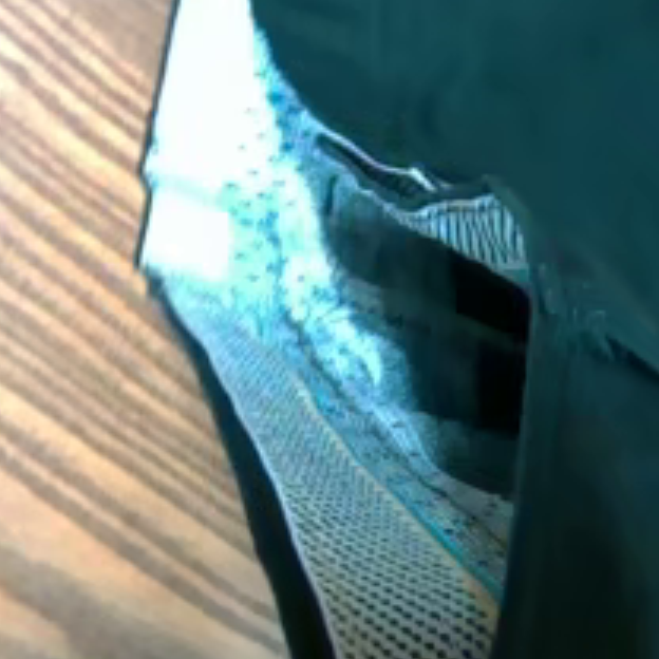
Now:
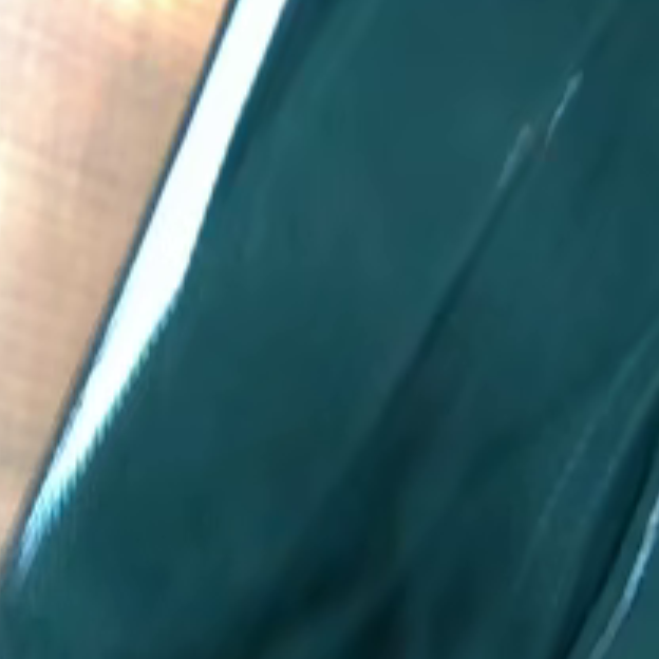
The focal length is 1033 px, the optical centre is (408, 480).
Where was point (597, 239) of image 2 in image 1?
out of view
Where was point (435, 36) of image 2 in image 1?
out of view
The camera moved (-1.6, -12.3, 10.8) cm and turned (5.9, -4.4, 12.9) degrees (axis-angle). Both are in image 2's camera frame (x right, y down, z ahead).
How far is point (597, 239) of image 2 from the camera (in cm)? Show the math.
In image 1: out of view, so can't triangulate
Estimated depth: about 18.9 cm
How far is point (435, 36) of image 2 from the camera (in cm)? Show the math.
In image 1: out of view, so can't triangulate
Estimated depth: about 17.3 cm
